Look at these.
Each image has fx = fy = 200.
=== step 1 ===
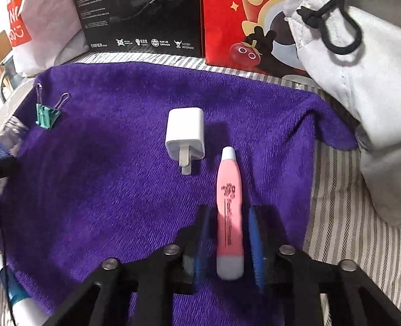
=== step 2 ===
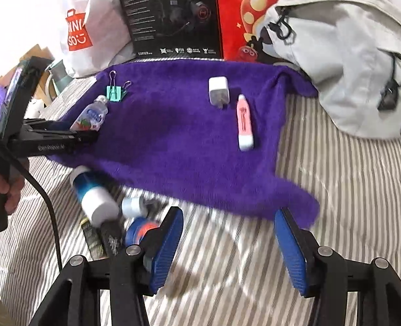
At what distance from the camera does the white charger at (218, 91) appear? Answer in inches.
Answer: 9.8
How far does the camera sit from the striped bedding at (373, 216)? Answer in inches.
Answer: 5.8
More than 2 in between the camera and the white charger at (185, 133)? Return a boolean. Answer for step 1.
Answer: True
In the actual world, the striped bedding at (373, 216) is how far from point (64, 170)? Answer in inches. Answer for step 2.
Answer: 16.2
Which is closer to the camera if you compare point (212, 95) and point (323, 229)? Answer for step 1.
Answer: point (323, 229)
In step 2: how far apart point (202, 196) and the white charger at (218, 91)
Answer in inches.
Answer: 5.8
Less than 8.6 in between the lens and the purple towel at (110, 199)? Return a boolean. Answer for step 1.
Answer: True
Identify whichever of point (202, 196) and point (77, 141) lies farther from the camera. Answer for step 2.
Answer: point (77, 141)
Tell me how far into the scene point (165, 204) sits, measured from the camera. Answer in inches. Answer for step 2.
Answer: 8.0
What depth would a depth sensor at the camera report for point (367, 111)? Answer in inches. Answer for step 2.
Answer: 6.2
